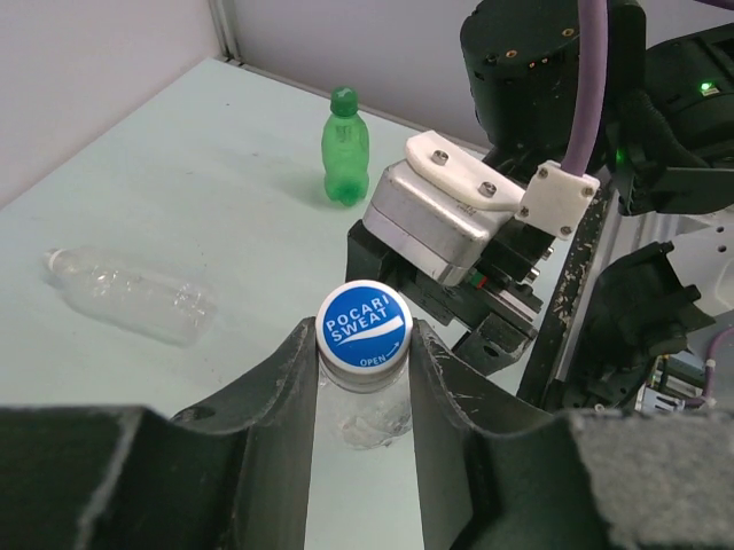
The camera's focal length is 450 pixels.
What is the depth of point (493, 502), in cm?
5.9
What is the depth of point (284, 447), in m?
0.087
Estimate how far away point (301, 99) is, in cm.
75.1
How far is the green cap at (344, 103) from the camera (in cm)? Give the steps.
True size: about 3.2 cm
Edges: (344, 86), (344, 116)
Size in pixels = 116 - 86 = 30 px
Distance = focal length * true size / size in pixels = 450 * 3.2 / 30 = 48.0 cm
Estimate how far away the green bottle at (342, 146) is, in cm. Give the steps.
True size: about 5.8 cm
Edges: (321, 146), (368, 146)
Size in pixels = 368 - 321 = 47 px
Distance = focal length * true size / size in pixels = 450 * 5.8 / 47 = 55.5 cm
